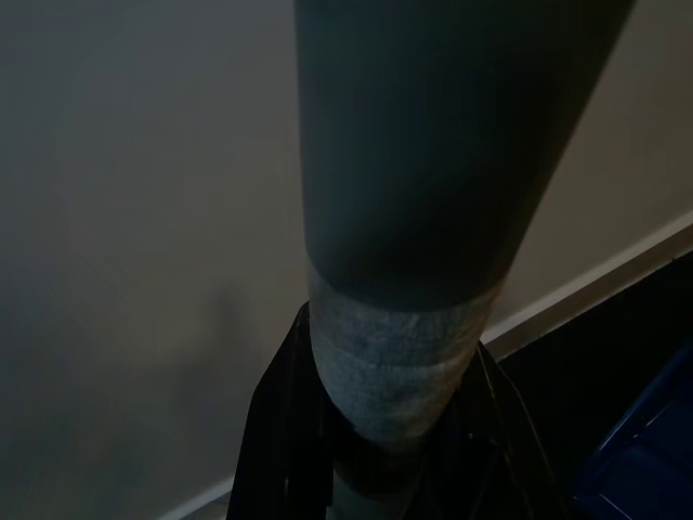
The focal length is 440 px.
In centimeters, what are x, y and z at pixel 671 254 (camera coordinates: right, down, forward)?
(46.4, -0.8, 63.3)

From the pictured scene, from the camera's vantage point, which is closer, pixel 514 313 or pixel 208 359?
pixel 208 359

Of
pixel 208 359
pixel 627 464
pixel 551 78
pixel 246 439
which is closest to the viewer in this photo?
pixel 551 78

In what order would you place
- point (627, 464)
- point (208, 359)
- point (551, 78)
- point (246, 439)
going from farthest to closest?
point (627, 464) → point (208, 359) → point (246, 439) → point (551, 78)

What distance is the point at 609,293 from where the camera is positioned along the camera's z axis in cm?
64.2

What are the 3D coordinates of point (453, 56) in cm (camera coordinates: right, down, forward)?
(1.0, -2.0, 4.3)

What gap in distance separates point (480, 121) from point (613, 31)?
0.067ft

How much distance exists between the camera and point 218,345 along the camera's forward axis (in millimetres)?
389

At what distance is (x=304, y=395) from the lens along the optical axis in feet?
0.211

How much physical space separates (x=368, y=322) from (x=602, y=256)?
60.2 cm

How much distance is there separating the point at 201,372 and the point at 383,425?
378 mm

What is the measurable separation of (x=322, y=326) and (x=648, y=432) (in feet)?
2.138

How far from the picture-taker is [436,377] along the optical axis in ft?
0.199

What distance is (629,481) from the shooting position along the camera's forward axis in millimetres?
532

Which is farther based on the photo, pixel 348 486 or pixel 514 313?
pixel 514 313

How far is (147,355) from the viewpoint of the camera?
369 millimetres

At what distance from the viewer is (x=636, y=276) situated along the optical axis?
0.641 meters

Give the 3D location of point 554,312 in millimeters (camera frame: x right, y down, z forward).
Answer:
(287, 75, 617)

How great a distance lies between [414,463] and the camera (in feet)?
0.235

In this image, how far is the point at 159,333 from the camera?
1.167ft

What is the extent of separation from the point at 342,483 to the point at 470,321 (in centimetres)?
3.8

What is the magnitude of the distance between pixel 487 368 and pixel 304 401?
0.096 ft
